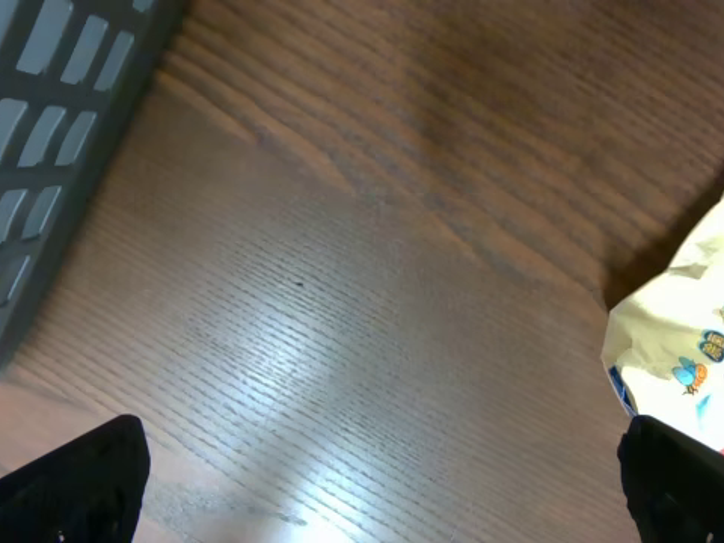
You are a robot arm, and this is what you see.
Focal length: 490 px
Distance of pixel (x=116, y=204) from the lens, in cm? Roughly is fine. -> 27 centimeters
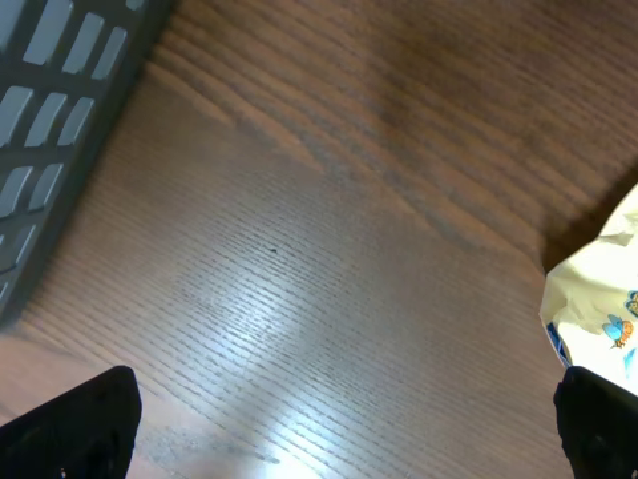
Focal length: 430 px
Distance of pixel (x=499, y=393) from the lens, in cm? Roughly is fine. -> 26 centimeters
